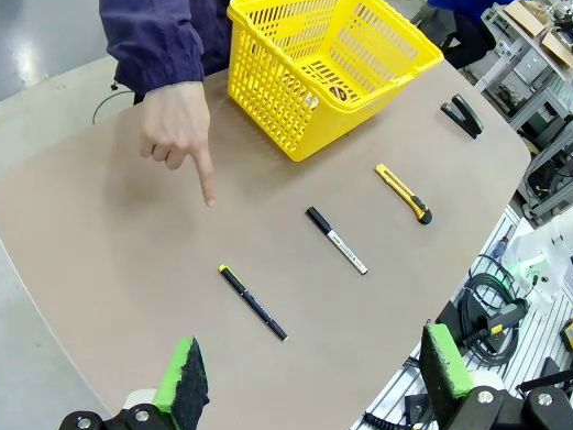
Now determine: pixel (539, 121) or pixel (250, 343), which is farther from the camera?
Pixel (539, 121).

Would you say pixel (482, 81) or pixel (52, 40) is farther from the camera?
Pixel (482, 81).

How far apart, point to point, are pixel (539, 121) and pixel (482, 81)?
0.85 m.

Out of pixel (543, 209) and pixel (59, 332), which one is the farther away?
Pixel (543, 209).

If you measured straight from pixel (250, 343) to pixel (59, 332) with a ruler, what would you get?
0.25 m.

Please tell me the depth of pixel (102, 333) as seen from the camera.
0.45 m.

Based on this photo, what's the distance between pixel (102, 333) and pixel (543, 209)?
2.70 m.

